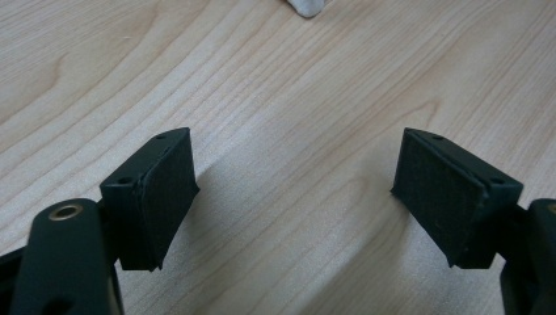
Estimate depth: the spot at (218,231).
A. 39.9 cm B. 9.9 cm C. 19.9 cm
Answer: B.
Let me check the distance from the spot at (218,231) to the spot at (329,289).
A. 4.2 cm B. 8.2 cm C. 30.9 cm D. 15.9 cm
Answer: A.
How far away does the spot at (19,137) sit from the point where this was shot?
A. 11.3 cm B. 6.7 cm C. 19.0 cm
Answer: A.
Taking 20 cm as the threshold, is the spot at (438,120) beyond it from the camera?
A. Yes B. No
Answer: B.
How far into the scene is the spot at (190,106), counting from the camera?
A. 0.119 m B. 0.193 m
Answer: A.
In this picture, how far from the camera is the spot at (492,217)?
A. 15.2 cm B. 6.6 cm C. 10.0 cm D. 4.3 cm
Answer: B.
